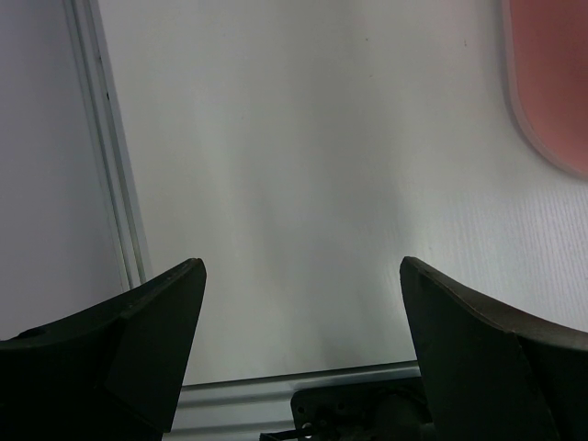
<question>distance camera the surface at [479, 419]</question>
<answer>0.082 m.</answer>
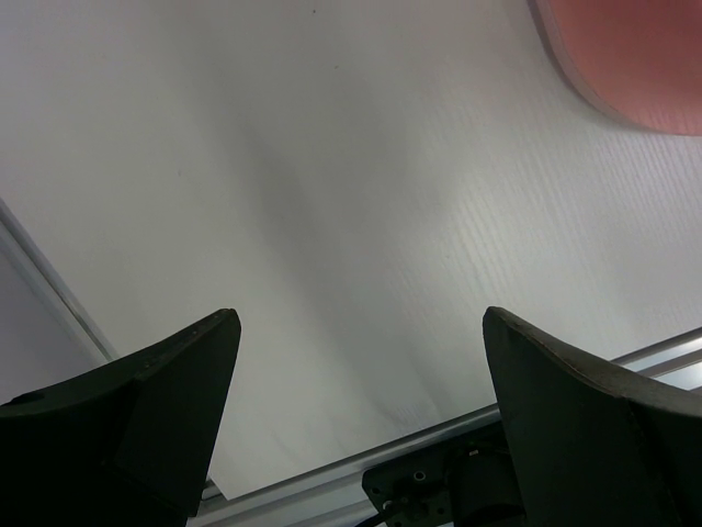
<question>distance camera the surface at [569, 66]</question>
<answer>0.236 m.</answer>
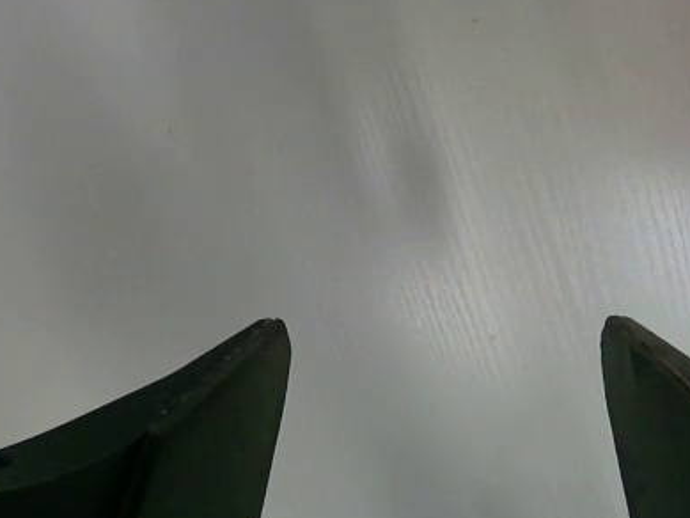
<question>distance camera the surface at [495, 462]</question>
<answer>0.309 m.</answer>
